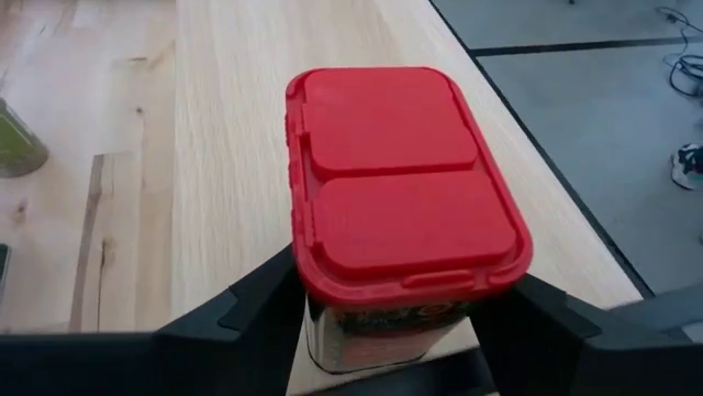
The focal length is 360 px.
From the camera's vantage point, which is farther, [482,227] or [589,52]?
[589,52]

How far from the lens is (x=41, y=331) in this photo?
10.01 inches

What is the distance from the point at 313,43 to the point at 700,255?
171.8 centimetres

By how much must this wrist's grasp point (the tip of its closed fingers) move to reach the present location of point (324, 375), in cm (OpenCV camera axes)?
(-2.0, 4.0, 1.0)

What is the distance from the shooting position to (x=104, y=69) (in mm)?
420

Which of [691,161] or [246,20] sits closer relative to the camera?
[246,20]

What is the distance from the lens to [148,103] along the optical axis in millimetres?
395

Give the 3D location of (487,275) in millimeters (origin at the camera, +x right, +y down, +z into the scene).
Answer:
(26, 14, 68)

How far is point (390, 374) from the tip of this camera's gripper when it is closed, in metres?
0.039

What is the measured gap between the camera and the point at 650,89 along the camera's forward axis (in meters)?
1.914

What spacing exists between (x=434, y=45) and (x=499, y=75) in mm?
1808

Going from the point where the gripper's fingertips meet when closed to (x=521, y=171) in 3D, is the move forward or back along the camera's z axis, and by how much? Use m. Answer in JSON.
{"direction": "forward", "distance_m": 0.079}

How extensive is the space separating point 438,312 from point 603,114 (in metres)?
2.104

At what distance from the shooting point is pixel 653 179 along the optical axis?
59.38 inches

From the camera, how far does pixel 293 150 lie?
0.078m

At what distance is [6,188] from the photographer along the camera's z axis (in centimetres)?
31.6

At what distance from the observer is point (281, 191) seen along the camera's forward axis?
16.8 centimetres

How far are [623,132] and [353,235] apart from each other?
208.4cm

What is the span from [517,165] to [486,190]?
0.435 ft

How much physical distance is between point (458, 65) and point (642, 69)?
8.132 feet

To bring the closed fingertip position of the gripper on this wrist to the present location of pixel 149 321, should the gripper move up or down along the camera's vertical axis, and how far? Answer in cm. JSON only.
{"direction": "down", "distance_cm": 7.3}

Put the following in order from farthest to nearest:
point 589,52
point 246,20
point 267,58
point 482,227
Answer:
point 589,52 → point 246,20 → point 267,58 → point 482,227

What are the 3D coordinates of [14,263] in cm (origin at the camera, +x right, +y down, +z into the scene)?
(-26.9, 4.9, 28.0)

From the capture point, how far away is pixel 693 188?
4.922ft

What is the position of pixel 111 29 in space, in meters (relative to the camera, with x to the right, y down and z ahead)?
(-0.319, -0.228, 0.465)

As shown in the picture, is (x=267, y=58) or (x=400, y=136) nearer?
(x=400, y=136)

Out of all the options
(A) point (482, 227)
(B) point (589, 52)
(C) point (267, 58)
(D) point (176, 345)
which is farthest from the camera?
(B) point (589, 52)
